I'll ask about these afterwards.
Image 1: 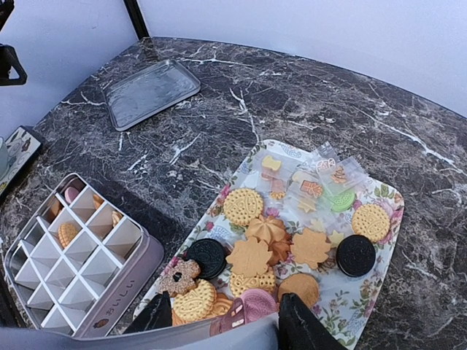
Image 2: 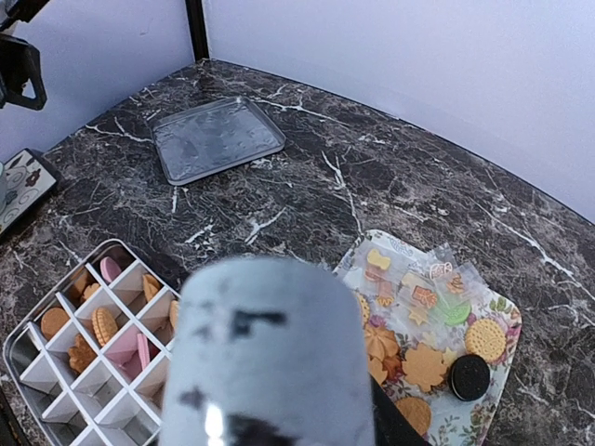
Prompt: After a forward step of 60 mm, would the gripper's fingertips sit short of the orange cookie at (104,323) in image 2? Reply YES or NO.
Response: YES

